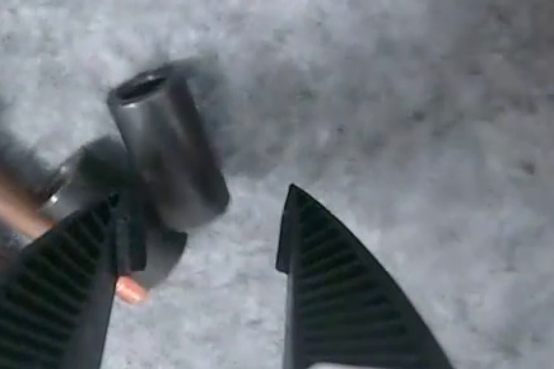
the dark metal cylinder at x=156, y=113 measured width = 1.7 centimetres.
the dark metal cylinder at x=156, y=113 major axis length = 3.8 centimetres.
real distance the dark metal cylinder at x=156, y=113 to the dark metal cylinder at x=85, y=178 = 2.8 centimetres.
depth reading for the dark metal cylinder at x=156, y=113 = 12.2 centimetres.
